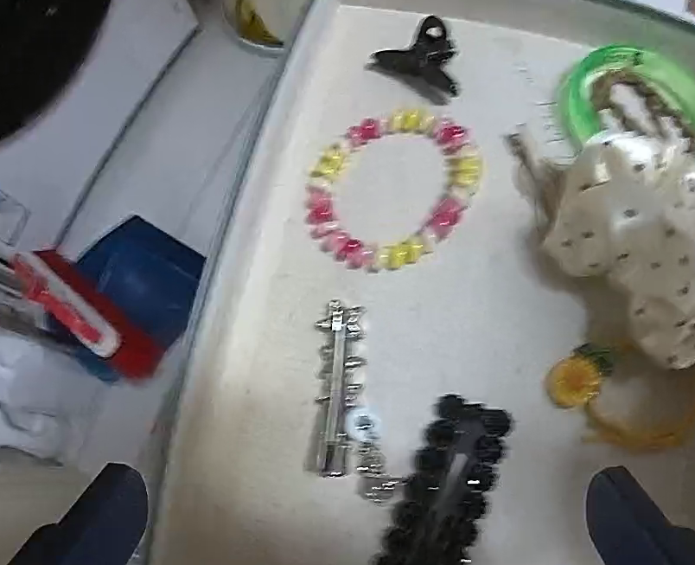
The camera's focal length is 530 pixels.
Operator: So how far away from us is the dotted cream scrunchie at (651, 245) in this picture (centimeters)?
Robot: 14.9 cm
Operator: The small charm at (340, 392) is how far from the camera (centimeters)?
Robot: 19.2 cm
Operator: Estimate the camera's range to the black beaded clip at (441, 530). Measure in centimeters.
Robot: 16.8 cm
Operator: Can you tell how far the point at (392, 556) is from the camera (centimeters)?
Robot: 17.0 cm
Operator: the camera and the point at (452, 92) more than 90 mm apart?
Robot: yes
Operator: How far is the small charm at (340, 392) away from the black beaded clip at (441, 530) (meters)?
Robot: 0.062 m
